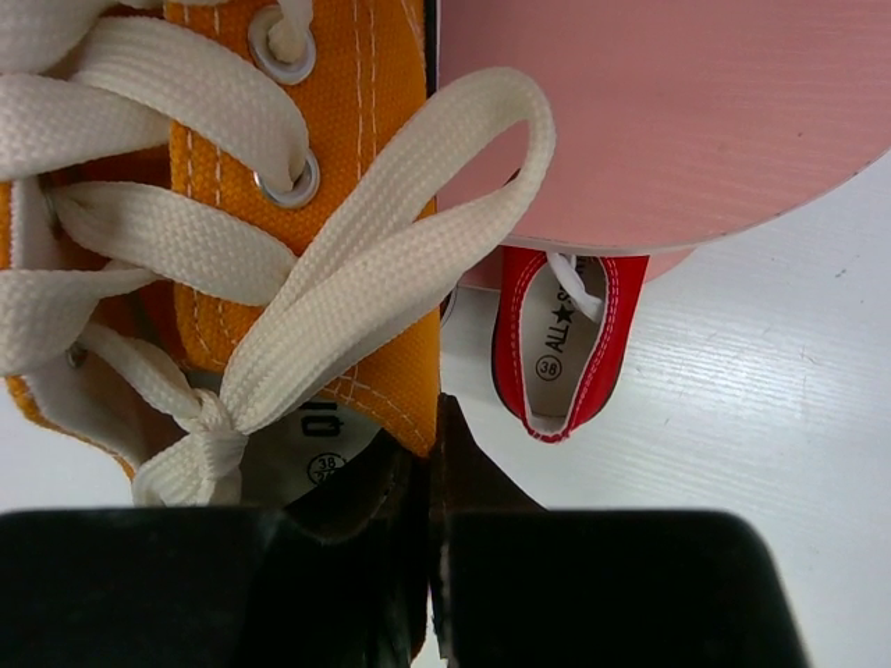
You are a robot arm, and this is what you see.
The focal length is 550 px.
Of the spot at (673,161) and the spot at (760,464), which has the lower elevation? the spot at (760,464)
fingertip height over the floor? 7.3 inches
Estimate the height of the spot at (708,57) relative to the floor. 7.6 inches
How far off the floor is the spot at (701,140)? 7.6 inches
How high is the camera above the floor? 13.1 inches
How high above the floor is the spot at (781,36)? 7.6 inches
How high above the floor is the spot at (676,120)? 7.6 inches
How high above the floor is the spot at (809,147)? 7.5 inches
